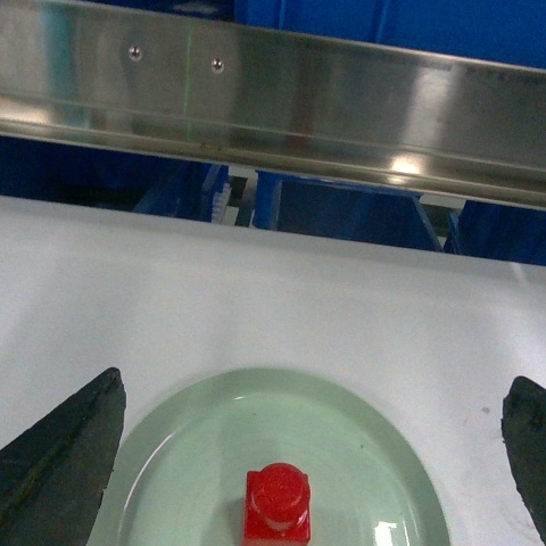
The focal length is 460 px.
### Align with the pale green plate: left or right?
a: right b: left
b

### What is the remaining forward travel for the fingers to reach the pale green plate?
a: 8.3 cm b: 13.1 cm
a

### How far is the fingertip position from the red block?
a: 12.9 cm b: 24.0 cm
a

